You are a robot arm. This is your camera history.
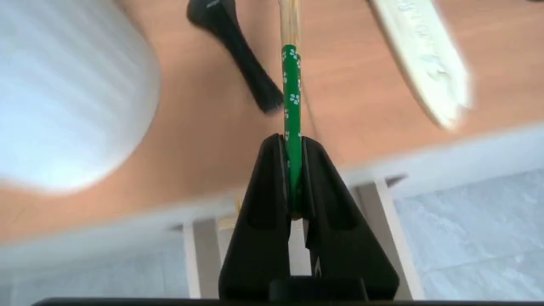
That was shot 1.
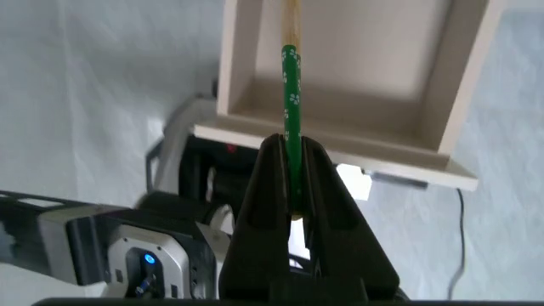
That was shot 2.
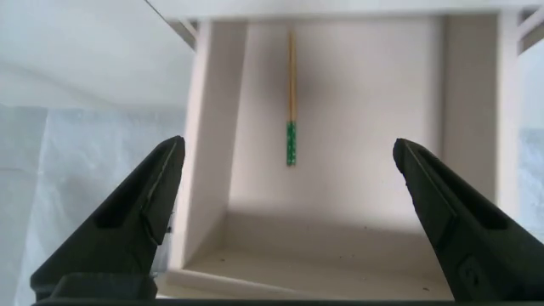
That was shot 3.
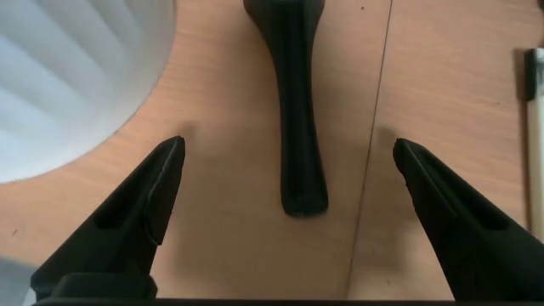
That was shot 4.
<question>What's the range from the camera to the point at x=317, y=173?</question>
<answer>14.6cm</answer>
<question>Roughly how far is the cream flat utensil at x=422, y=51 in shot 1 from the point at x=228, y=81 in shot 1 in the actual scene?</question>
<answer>17.3cm</answer>
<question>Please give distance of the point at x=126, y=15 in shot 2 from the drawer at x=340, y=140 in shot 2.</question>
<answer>92.0cm</answer>
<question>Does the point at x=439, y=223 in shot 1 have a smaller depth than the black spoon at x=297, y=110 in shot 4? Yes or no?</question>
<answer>no</answer>
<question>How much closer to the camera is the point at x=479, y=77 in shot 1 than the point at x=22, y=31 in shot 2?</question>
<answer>67.6cm</answer>
